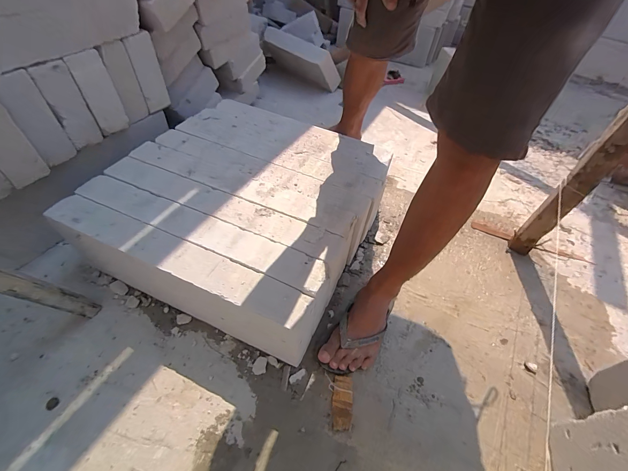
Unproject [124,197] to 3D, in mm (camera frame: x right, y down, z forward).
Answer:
(-416, -84, 662)

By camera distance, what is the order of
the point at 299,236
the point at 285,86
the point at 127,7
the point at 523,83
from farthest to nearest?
the point at 285,86 > the point at 127,7 > the point at 299,236 > the point at 523,83

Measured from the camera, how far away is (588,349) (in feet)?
2.323

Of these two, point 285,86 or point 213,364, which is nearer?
point 213,364

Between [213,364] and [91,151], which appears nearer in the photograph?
[213,364]

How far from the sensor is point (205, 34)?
945mm

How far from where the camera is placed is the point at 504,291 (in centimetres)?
80.9

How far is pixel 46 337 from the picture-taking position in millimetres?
637

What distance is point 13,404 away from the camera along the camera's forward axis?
553 mm

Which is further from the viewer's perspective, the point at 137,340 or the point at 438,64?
the point at 438,64

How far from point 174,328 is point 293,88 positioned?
3.805 ft

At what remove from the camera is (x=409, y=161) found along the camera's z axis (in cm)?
114.8

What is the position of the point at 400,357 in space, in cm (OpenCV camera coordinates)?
(19.5, 27.4, 67.7)

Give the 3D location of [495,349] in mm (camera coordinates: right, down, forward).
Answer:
(422, 266, 701)

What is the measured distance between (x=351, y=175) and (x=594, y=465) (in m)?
0.692

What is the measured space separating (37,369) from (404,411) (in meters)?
0.736

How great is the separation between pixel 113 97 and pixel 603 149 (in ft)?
3.732

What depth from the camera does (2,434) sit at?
1.716 ft

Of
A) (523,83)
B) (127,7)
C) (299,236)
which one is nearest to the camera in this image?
(523,83)

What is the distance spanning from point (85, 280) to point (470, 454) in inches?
35.94

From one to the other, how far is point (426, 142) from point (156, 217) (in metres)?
1.033

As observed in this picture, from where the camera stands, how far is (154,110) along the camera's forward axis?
2.882ft

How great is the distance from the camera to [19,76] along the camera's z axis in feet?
1.899
